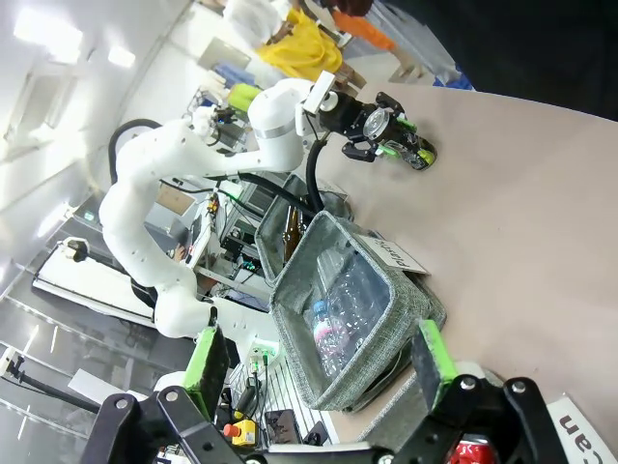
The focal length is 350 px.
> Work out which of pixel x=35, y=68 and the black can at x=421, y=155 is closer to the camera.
the black can at x=421, y=155
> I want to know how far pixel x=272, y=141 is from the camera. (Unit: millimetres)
715 millimetres
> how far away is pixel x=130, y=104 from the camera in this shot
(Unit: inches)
190 inches
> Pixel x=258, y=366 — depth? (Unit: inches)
40 inches
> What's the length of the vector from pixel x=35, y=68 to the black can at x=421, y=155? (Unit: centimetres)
270 centimetres
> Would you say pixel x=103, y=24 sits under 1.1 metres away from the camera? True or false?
false
